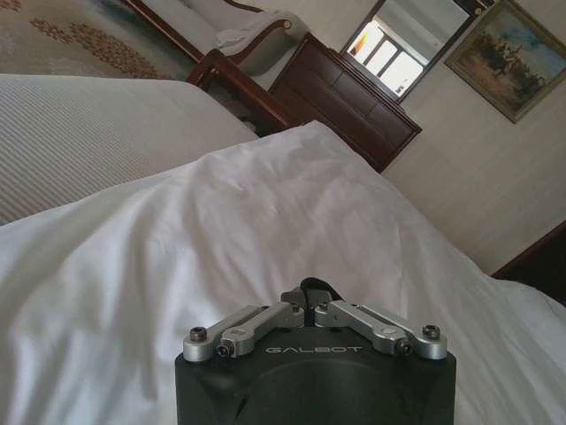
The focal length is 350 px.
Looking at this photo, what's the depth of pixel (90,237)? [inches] From the lens, pixel (90,237) is about 12.2in away.
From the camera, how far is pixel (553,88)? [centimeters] In camera coordinates, pixel (553,88) has a depth of 279.8cm.
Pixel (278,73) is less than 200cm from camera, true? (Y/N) N
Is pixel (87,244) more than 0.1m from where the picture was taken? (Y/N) Y
